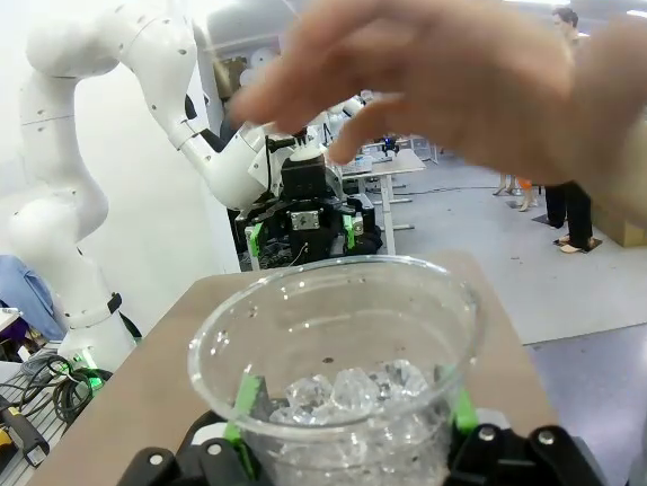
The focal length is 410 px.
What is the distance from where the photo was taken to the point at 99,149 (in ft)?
5.338

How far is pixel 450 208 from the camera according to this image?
413.2cm

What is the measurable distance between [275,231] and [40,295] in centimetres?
213.7

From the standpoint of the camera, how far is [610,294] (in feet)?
6.850

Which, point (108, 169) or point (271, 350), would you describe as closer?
point (271, 350)

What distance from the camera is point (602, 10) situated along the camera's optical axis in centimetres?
388.8

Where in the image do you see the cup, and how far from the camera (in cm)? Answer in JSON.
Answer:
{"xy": [338, 350], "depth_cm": 15.6}

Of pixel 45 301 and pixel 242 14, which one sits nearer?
pixel 45 301

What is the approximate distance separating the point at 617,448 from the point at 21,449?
5.929 feet

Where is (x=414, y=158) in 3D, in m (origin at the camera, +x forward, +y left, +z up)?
(2.833, -0.657, 0.616)

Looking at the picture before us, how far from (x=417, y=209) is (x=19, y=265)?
12.077 ft

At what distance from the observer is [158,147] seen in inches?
63.45

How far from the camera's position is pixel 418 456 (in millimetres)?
94

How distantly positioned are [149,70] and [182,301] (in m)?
0.436

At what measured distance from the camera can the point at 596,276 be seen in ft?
7.607

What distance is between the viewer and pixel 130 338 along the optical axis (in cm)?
76.3

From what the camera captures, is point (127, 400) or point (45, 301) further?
point (45, 301)

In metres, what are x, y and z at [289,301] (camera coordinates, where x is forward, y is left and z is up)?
(0.155, 0.013, -0.023)
